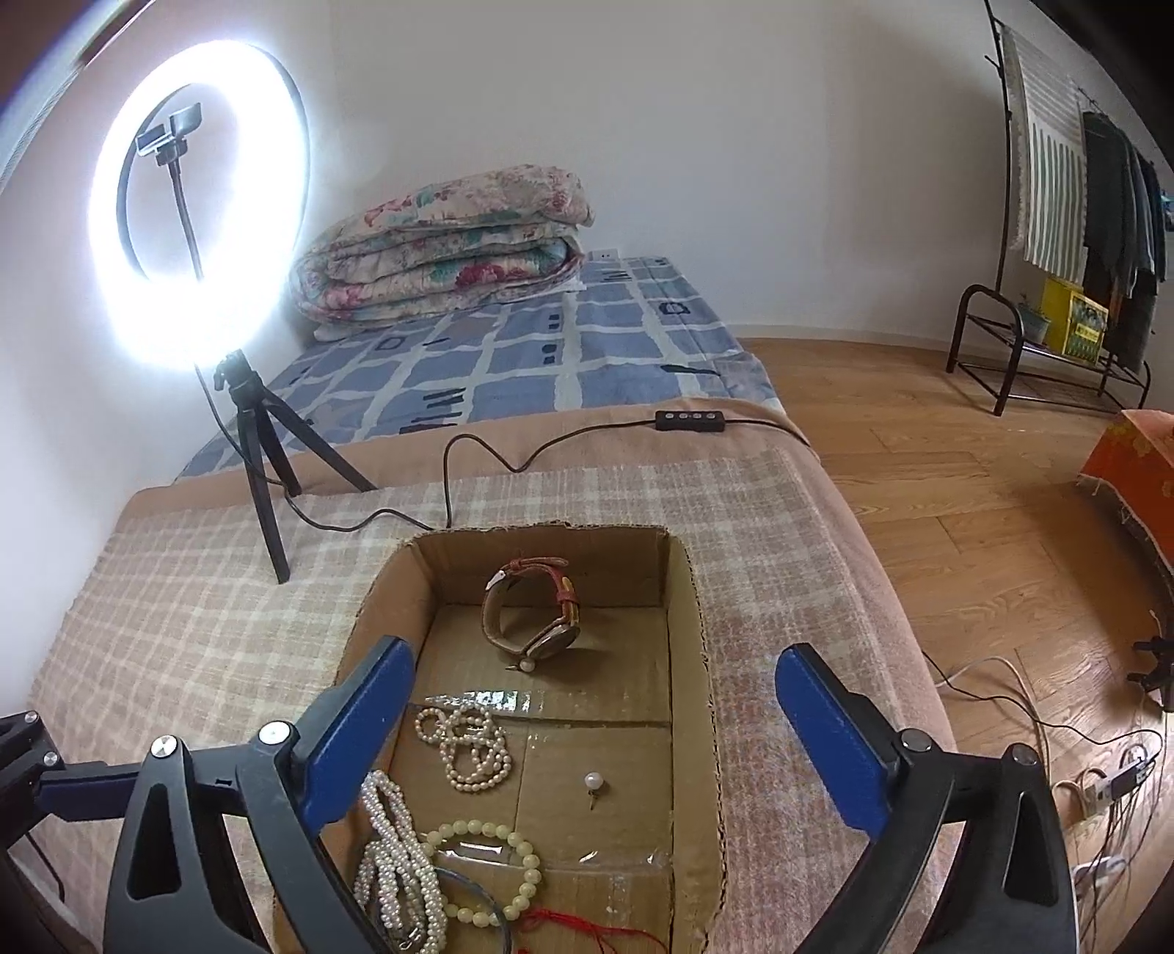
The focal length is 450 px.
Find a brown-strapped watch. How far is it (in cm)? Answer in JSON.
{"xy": [560, 634], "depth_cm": 23.6}
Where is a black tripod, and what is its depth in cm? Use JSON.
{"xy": [254, 402], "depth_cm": 30.0}
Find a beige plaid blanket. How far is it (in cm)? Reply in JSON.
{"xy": [797, 558], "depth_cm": 29.1}
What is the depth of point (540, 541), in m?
0.258
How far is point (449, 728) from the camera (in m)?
0.218
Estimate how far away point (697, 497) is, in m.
0.355
